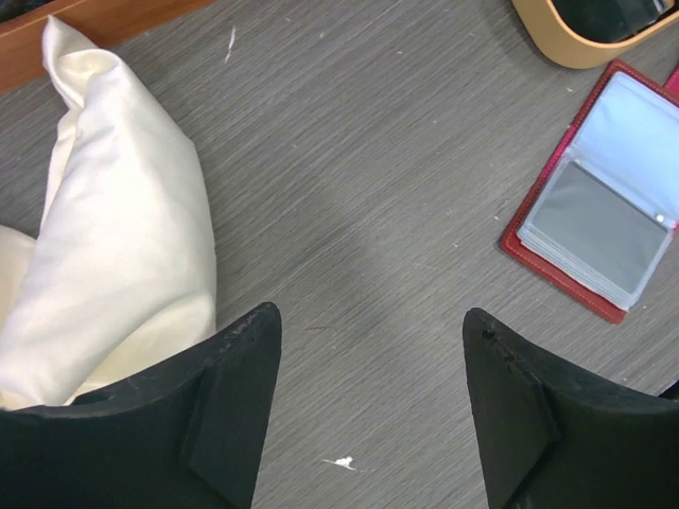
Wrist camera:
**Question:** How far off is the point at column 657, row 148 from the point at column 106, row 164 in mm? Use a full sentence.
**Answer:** distance from the point at column 106, row 164 to the point at column 657, row 148 is roughly 344 mm

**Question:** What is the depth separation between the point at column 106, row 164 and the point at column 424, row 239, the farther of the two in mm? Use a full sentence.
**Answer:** The additional distance from the camera to the point at column 424, row 239, beyond the point at column 106, row 164, is 60 mm.

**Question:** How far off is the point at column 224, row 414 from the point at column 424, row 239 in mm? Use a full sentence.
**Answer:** The point at column 224, row 414 lies at a distance from the point at column 424, row 239 of about 234 mm.

